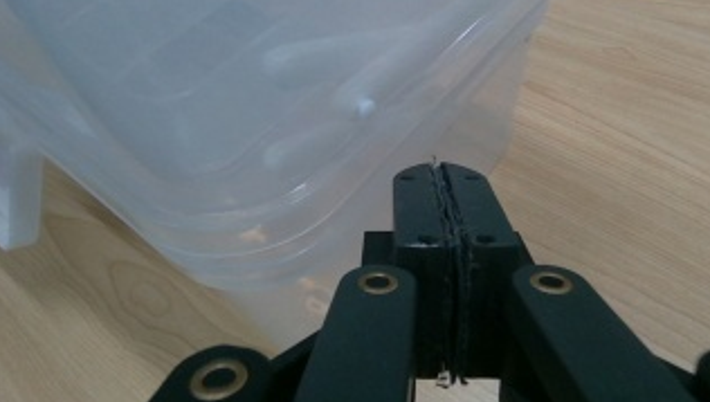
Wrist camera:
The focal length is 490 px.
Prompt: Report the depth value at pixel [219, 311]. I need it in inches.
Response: 9.3 inches

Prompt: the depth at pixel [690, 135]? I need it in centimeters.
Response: 25.4 centimeters

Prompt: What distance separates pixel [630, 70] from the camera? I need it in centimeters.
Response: 28.7 centimeters

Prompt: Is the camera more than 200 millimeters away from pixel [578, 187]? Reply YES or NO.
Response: YES

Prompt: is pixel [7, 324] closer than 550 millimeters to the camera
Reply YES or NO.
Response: YES

